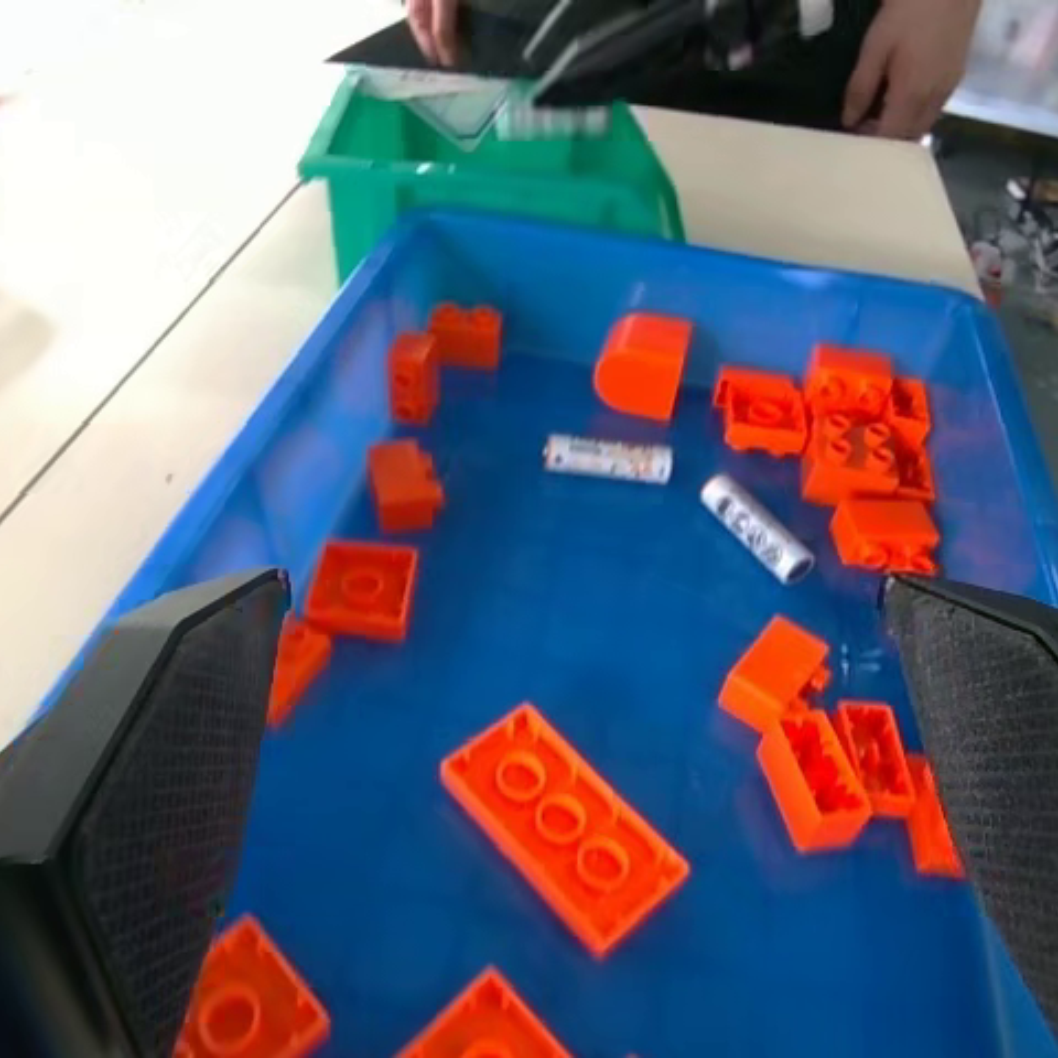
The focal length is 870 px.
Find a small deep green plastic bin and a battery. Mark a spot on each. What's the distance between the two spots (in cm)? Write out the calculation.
Small deep green plastic bin: at (378, 181), depth ≈ 33.5 cm
Battery: at (730, 501), depth ≈ 29.5 cm
Offset across the image ≈ 17.7 cm
Depth offset = 33.5 − 29.5 = 4.0 cm
Distance = √(offset across the image² + depth offset²) = √(17.7² + 4.0²) = 18.1 cm
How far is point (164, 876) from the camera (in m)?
0.068
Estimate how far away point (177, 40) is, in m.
0.635
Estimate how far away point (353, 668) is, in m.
0.247
